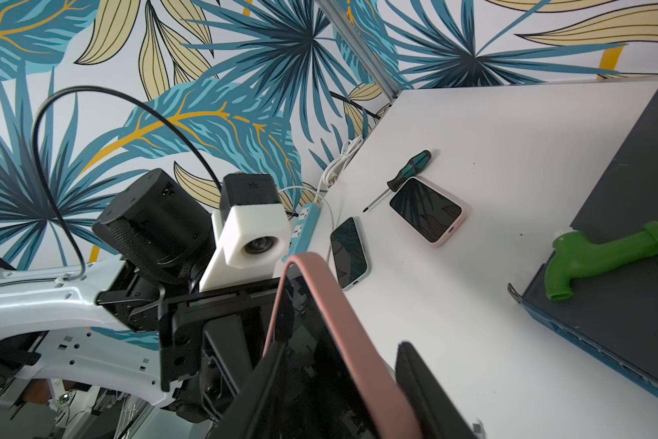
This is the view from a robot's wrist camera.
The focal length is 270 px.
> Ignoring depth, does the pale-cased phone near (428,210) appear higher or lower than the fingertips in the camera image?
Higher
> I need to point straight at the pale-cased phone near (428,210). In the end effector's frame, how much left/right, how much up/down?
Right 14.9 cm and down 13.9 cm
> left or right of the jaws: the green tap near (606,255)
Right
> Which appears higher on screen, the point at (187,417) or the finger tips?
The finger tips
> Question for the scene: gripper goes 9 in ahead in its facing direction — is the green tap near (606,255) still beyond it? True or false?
False
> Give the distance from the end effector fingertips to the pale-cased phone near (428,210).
40.8 cm
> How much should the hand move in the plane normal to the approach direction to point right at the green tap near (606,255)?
Right 23.0 cm and down 5.8 cm
